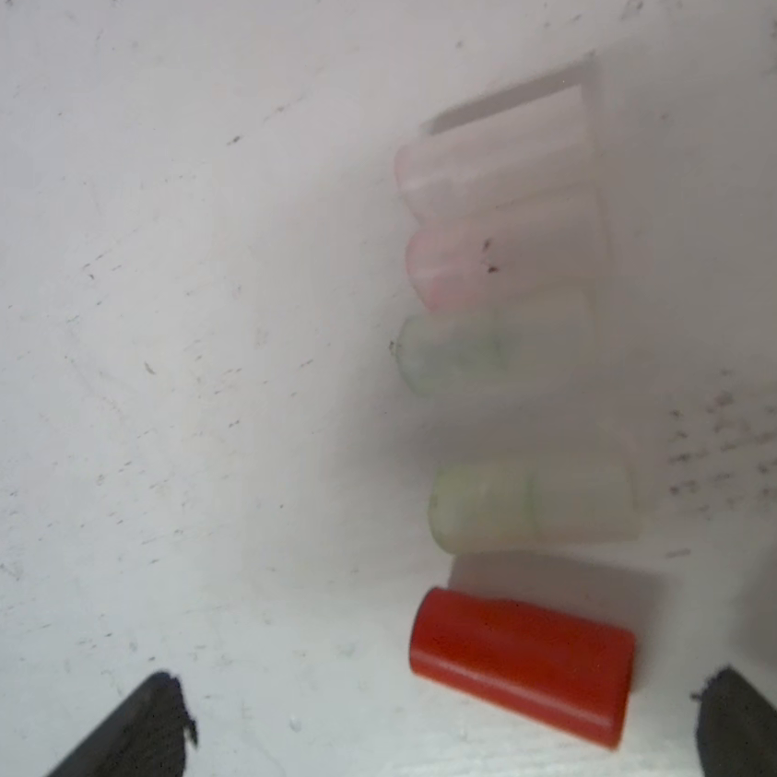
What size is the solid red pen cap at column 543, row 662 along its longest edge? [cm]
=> Maybe 4.0 centimetres.
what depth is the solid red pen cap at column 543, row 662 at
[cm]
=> Somewhere near 10.8 centimetres.
